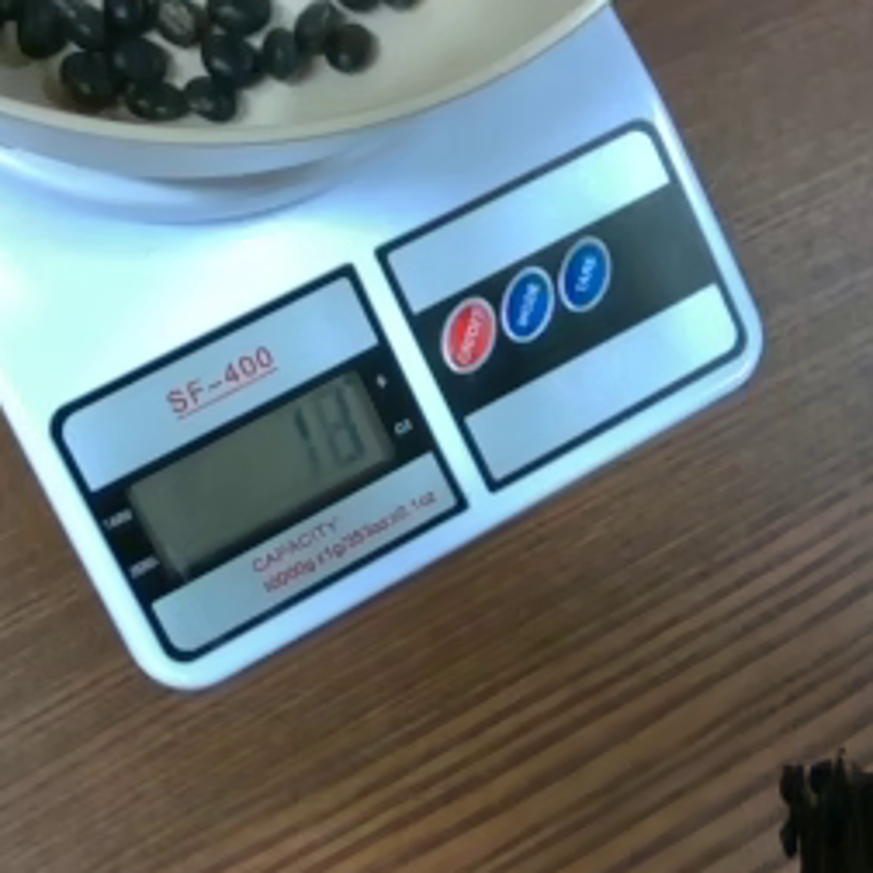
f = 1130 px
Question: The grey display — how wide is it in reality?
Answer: 2.0 centimeters

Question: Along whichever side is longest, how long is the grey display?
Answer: 5.1 centimeters

